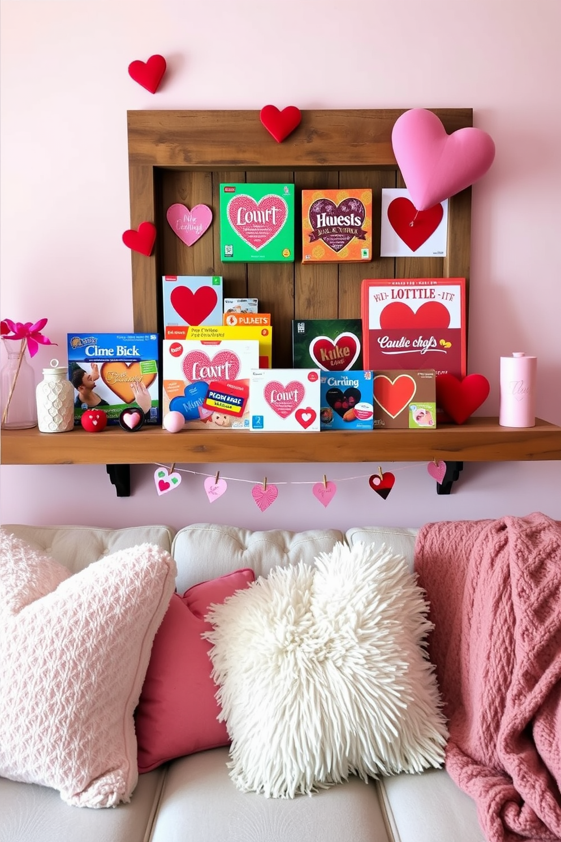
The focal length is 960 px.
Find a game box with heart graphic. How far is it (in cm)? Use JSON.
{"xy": [414, 324], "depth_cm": 238.2}
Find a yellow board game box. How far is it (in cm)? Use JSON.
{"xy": [228, 335], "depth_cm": 233.2}
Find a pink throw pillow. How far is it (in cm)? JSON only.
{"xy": [182, 678], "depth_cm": 201.9}
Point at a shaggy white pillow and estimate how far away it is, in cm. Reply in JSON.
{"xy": [326, 675], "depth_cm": 194.5}
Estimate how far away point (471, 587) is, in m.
2.064
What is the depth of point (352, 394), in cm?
228.7
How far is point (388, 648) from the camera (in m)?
1.977
